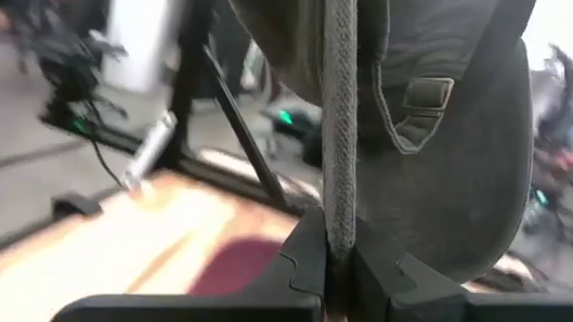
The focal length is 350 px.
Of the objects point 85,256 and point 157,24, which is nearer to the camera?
point 85,256

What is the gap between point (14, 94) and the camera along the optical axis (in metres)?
3.115

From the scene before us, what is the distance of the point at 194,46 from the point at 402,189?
1.767 feet

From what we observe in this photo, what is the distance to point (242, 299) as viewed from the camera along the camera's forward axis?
1.39 inches

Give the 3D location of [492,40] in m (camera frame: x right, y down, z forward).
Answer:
(0.085, -0.049, 0.141)

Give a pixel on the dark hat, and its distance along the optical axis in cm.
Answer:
[338, 181], 8.2 cm

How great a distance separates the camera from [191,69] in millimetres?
615

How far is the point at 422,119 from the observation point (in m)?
0.146

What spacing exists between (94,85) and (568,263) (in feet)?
13.286

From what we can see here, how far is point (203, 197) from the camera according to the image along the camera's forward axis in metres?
0.612

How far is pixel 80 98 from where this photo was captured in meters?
0.689

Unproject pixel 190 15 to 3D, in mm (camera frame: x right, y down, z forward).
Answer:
(-160, -242, 587)

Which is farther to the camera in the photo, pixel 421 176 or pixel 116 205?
pixel 116 205

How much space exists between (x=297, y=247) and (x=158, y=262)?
1.296 feet

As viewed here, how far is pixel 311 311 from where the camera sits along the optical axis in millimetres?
35

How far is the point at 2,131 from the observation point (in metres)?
2.451

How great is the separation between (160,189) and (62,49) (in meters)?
0.317

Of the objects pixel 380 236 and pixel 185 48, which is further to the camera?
pixel 185 48
